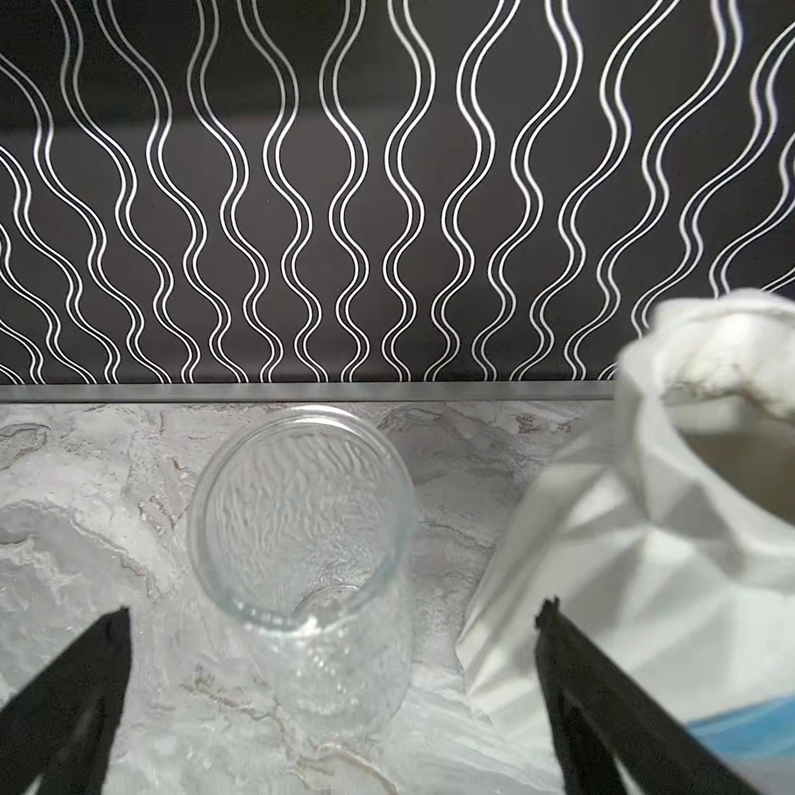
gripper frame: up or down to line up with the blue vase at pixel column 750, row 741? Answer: Down
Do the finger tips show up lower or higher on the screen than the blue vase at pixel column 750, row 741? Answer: Higher
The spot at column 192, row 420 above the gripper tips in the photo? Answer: Yes
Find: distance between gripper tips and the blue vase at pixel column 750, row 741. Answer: Approximately 9.4in
